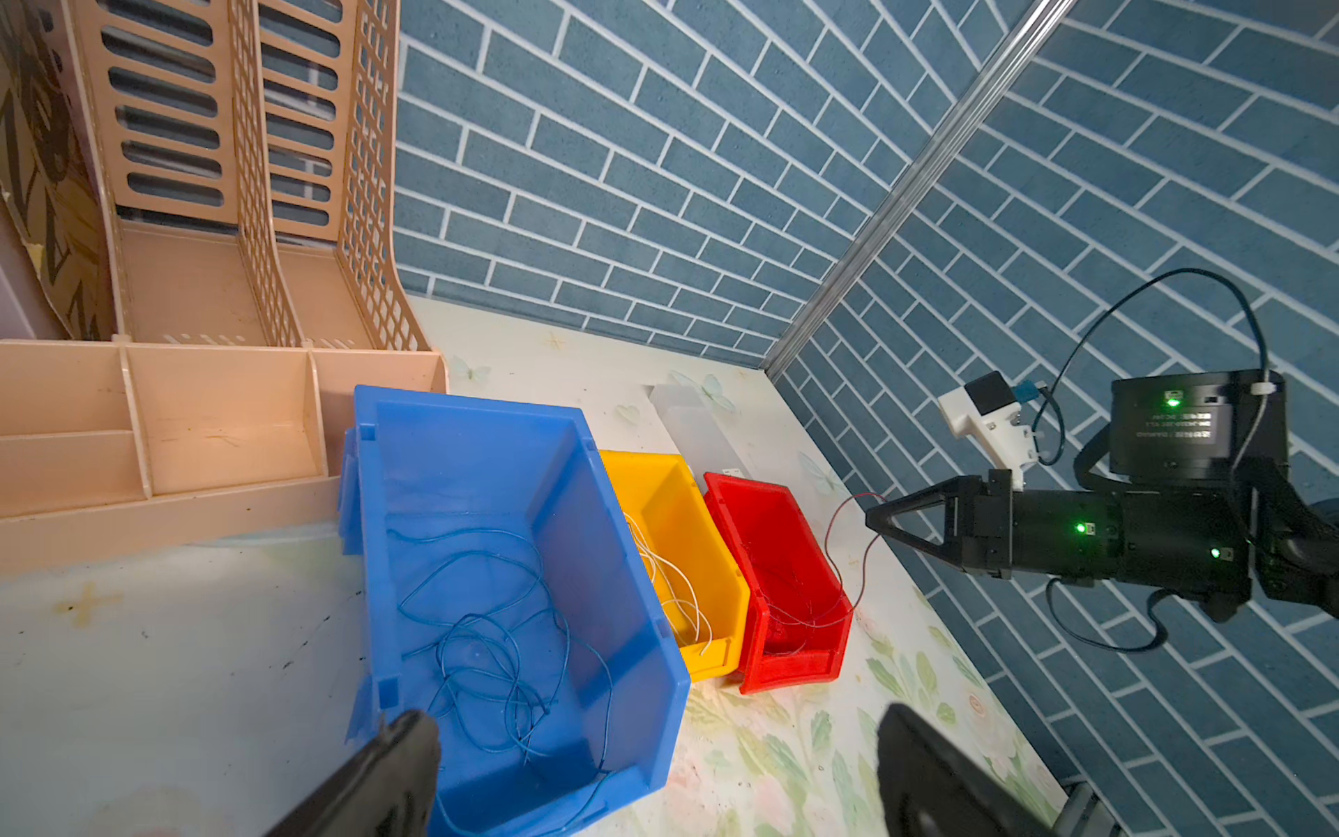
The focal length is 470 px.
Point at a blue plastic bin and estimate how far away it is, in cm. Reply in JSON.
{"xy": [453, 463], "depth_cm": 33.6}
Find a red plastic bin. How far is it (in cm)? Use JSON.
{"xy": [764, 536], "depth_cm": 51.1}
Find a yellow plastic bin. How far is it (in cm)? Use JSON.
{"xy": [657, 492], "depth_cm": 46.1}
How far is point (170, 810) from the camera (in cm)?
21.4
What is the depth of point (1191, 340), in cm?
50.8
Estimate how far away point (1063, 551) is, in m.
0.304
